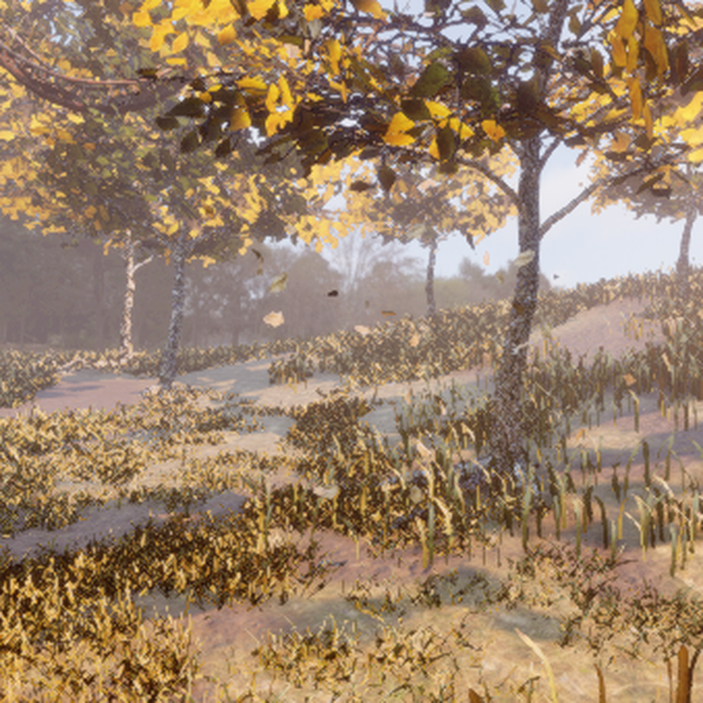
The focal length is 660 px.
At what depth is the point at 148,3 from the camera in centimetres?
1011

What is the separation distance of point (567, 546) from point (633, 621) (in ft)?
9.18

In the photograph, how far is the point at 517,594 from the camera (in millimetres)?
9022

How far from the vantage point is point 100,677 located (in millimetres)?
6905

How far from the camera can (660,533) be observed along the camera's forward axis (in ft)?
34.0

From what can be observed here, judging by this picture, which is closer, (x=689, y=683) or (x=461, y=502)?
(x=689, y=683)

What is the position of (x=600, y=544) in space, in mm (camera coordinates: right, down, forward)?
(3923, 3108, 10465)

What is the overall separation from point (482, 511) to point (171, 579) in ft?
18.9

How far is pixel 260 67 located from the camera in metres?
10.3

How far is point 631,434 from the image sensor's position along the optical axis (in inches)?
643

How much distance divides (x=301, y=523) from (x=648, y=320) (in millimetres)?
24317

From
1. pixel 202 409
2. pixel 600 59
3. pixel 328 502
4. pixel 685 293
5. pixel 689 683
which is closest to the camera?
pixel 689 683

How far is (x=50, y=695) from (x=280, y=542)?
463 cm

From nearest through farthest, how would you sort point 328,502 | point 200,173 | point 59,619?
point 59,619, point 328,502, point 200,173

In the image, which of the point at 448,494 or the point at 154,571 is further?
the point at 448,494

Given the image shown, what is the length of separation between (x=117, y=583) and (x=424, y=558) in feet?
16.4

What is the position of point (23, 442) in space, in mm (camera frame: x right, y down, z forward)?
(-11439, 3216, 22102)

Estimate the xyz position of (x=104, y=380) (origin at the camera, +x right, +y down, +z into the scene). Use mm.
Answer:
(-16105, 2059, 42404)

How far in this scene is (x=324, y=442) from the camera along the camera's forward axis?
758 inches

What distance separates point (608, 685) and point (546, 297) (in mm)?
35265

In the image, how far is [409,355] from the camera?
3239cm

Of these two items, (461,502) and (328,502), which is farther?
(328,502)

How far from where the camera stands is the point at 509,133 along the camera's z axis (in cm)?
1015
